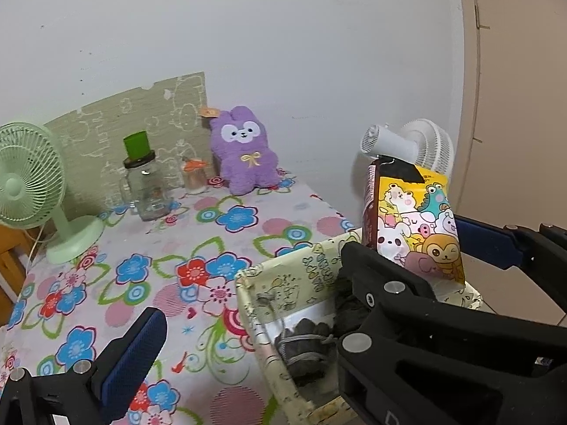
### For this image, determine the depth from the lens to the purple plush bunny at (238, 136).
56.8cm.

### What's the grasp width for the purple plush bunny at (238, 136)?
11.7cm.

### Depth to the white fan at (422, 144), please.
65.5cm.

